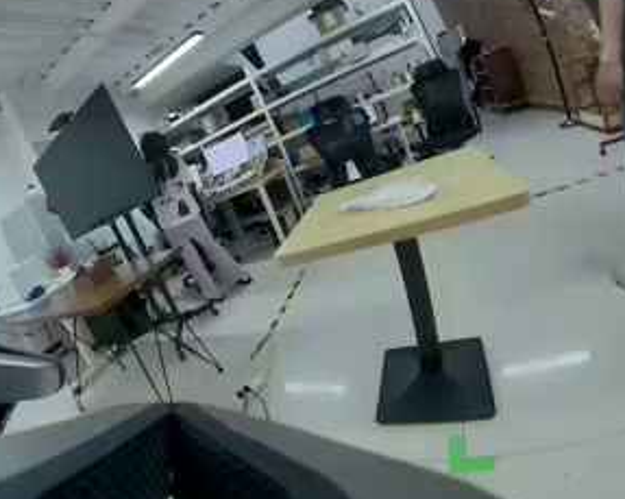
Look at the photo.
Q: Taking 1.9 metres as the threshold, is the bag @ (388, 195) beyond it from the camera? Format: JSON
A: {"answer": false}
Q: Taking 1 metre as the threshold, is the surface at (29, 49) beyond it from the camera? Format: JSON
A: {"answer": true}
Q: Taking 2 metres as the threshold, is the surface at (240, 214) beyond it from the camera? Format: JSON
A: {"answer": true}
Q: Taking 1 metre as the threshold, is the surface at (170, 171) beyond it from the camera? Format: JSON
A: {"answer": true}
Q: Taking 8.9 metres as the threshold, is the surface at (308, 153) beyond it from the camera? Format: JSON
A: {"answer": false}
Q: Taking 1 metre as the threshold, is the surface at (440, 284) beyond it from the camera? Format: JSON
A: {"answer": true}
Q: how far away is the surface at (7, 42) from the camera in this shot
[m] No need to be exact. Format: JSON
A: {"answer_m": 1.7}
